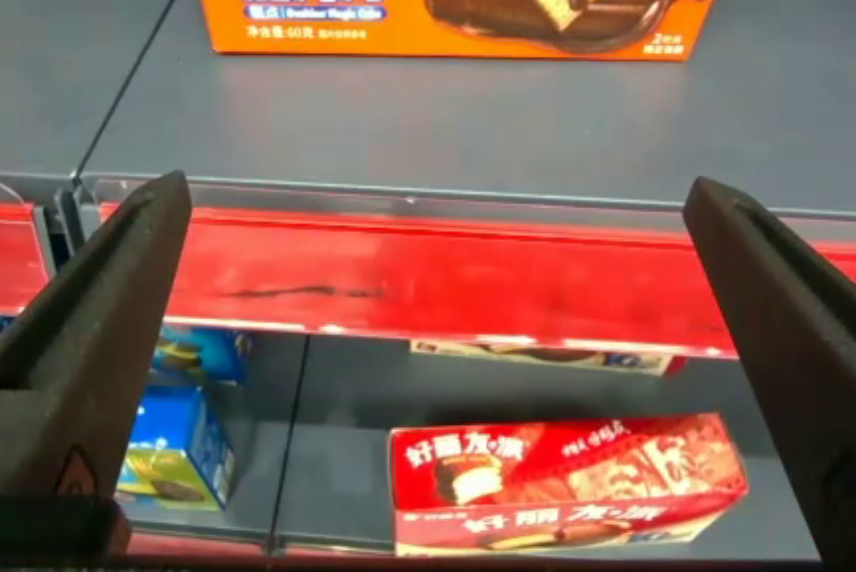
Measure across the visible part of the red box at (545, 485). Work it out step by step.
Real size ≈ 24.1 cm
Edges: (390, 493), (745, 475)
Size in pixels = √((745 − 390)² + (493 − 475)²) = 355 px
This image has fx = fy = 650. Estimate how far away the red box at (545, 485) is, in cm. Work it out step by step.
Distance from the camera = focal length × real size ÷ size in pixels = 650 × 24.1 ÷ 355 = 44.1 cm
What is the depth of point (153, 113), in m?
0.22
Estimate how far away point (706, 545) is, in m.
0.50
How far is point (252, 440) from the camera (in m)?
0.55
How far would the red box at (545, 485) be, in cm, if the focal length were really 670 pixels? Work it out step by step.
Distance from the camera = focal length × real size ÷ size in pixels = 670 × 24.1 ÷ 355 = 45.5 cm
